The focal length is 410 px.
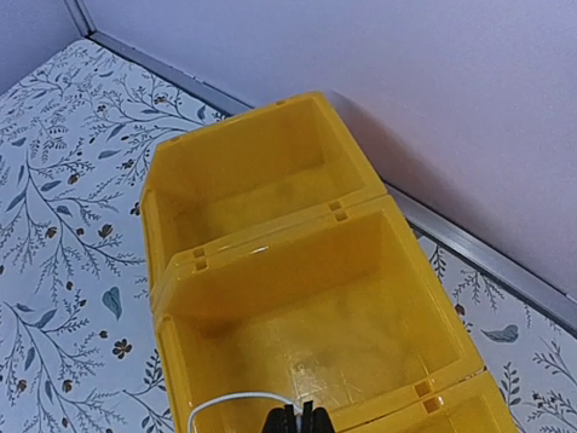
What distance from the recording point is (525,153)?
23.1 centimetres

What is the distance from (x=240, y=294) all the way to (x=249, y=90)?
261 mm

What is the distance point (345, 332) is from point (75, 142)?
40.7 cm

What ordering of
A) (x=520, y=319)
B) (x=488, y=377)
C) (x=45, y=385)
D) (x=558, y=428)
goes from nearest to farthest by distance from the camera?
(x=488, y=377)
(x=558, y=428)
(x=520, y=319)
(x=45, y=385)

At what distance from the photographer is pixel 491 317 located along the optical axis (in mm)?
268

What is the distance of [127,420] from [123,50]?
1.874ft

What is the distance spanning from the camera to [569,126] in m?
0.194

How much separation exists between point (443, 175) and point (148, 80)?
41.3cm

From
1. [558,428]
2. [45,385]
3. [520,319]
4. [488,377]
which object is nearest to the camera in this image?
[488,377]

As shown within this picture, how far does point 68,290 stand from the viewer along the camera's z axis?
341 millimetres

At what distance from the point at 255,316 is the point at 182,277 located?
0.076 meters

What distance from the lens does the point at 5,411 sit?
27.6 cm

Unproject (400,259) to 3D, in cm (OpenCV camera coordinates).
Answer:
(6.7, 2.6, 24.0)

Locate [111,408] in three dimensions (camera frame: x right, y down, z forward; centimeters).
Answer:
(-13.5, 14.6, 27.2)

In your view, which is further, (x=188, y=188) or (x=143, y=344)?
(x=188, y=188)

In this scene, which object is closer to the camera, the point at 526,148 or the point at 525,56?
the point at 525,56

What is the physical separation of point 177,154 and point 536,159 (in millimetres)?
263

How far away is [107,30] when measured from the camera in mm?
675

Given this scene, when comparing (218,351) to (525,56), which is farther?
(218,351)

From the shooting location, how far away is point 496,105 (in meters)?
0.226

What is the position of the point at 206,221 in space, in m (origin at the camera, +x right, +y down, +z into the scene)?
(-0.072, 0.005, 0.357)

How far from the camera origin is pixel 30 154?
481 mm

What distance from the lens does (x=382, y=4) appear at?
238mm
